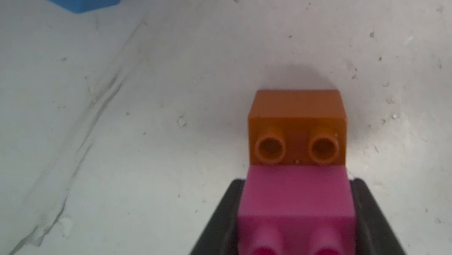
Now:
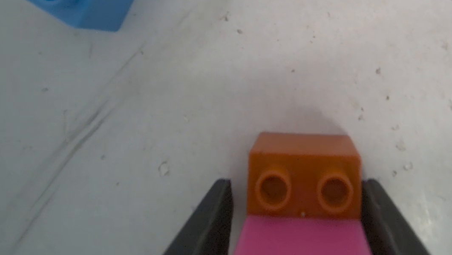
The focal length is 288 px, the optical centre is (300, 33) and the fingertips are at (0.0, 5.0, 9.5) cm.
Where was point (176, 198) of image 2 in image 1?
[195, 144]
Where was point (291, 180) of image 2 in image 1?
[285, 140]
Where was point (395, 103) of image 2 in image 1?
[388, 63]
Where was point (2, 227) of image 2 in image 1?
[57, 166]
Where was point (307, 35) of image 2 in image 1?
[303, 2]
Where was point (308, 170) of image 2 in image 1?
[301, 129]
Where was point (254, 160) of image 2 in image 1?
[253, 124]
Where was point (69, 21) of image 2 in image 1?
[70, 8]
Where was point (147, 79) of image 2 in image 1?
[154, 47]
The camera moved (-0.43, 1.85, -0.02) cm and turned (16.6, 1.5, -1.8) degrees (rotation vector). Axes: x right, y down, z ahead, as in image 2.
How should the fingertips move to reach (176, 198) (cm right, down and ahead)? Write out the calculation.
Same point in image 1: (195, 144)
Lens distortion: small
Without the rotation = (195, 144) rotated by (-16.6, -1.5, 1.8) degrees = (161, 253)
Disparity in y = 253 - 198 = 55 px
Pixels from centre = 253 - 33 = 220 px
Depth = (focal length · move down - pixels from centre · move ahead) / disparity = (288 · 1.85 - 220 · (-0.02)) / 55 = (532.8 - (-4.4)) / 55 = 537.2 / 55 = 9.8 cm
Right of the camera ≈ -4.2 cm
Down from the camera ≈ 5.2 cm
Offset = (right, down, depth) - fingertips = (-4.2, 5.2, 9.8) - (0.0, 5.0, 9.5) = (-4.2, 0.2, 0.3) cm
Between the fingers? maybe
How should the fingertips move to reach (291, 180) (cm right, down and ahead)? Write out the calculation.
Same point in image 1: (285, 140)
Lens distortion: small
Without the rotation = (285, 140) rotated by (-16.6, -1.5, 1.8) degrees = (269, 249)
Disparity in y = 249 - 180 = 69 px
Pixels from centre = 249 - 33 = 216 px
Depth = (focal length · move down - pixels from centre · move ahead) / disparity = (288 · 1.85 - 216 · (-0.02)) / 69 = (532.8 - (-4.32)) / 69 = 537.12 / 69 = 7.8 cm
Right of the camera ≈ -0.3 cm
Down from the camera ≈ 3.7 cm
Offset = (right, down, depth) - fingertips = (-0.3, 3.7, 7.8) - (0.0, 5.0, 9.5) = (-0.3, -1.3, -1.7) cm
Between the fingers? no
